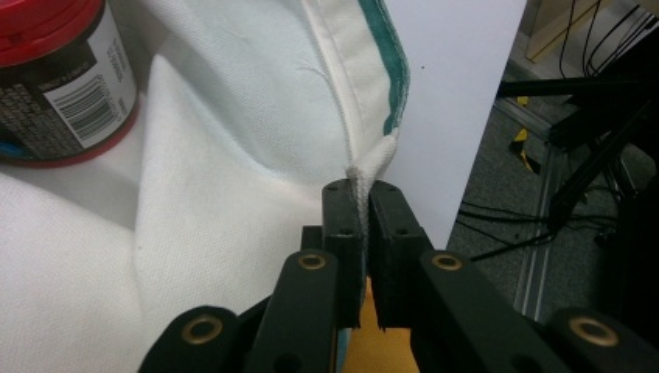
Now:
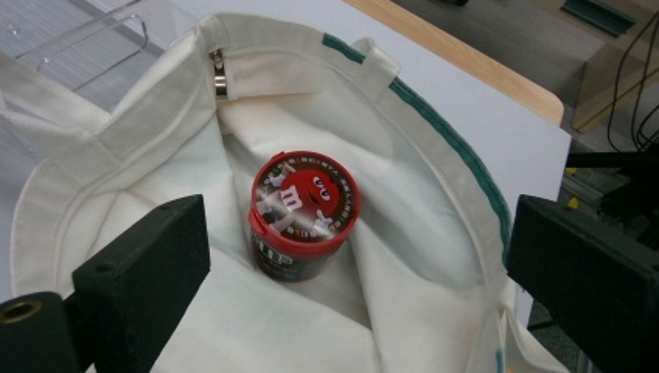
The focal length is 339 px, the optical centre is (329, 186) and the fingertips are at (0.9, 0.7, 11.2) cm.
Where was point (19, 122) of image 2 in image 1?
out of view
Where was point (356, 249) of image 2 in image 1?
[149, 101]
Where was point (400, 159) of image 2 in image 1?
out of view
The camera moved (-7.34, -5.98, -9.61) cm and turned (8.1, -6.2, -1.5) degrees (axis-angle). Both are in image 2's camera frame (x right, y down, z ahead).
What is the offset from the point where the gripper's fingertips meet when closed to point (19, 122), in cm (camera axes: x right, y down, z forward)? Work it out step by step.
Same point in image 1: out of view, so can't triangulate
Estimated depth ≈ 15.6 cm
Right of the camera = (x − centre x) × depth ÷ focal length = (19 − 329) × 15.6 ÷ 339 = -14.3 cm
Down from the camera = (y − centre y) × depth ÷ focal length = (122 − 186) × 15.6 ÷ 339 = -2.9 cm
Offset = (right, down, depth) − fingertips = (-14.3, -2.9, 15.6) − (0.9, 0.7, 11.2) = (-15.2, -3.6, 4.4) cm
Between the fingers? no
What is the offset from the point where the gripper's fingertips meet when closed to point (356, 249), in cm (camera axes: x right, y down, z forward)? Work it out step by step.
Same point in image 1: (149, 101)
Lens distortion: small
Without the rotation = (149, 101) rotated by (-8.1, 6.2, 1.5) degrees = (199, 150)
Shift in x = 199 − 356 = -157 px
Pixels from centre = 199 − 329 = -130 px
Depth = (focal length × move right − pixels from centre × move ahead) ÷ shift = (339 × (-7.34) − (-130) × (-9.61)) ÷ (-157) = (-2488.26 − 1249.3) ÷ (-157) = -3737.56 ÷ (-157) = 23.8 cm
Right of the camera = (x − centre x) × depth ÷ focal length = (356 − 329) × 23.8 ÷ 339 = 1.9 cm
Down from the camera = (y − centre y) × depth ÷ focal length = (249 − 186) × 23.8 ÷ 339 = 4.4 cm
Offset = (right, down, depth) − fingertips = (1.9, 4.4, 23.8) − (0.9, 0.7, 11.2) = (1.0, 3.7, 12.6) cm
Between the fingers? no
